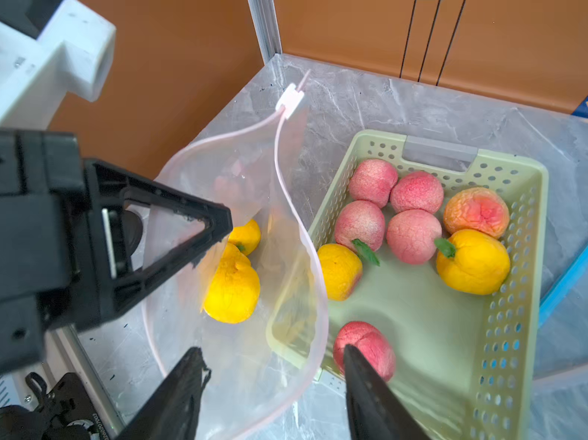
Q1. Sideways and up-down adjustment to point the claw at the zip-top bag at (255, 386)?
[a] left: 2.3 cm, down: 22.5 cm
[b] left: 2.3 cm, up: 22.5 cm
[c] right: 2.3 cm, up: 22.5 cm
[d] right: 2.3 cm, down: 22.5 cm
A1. [a]

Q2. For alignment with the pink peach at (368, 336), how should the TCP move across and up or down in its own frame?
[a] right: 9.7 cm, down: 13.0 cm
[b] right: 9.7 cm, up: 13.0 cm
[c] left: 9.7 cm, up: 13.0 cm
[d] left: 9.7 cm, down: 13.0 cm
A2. [a]

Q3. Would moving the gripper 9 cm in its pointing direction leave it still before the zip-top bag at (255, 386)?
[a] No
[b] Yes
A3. [b]

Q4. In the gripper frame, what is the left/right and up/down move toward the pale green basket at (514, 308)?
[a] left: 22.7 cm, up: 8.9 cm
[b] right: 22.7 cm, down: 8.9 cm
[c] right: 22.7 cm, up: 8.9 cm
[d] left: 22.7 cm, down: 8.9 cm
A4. [b]

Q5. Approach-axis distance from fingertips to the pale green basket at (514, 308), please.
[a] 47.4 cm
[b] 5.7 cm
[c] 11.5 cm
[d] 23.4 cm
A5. [c]

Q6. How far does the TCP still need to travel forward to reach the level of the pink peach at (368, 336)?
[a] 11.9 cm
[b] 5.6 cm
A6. [a]

